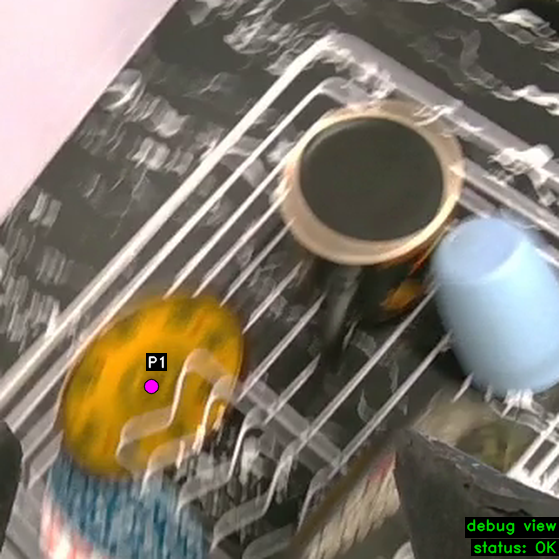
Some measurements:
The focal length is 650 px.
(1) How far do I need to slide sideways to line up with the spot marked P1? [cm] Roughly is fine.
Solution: Left by 4 centimeters.
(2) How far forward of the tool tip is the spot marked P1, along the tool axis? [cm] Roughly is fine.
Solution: Around 19 centimeters.
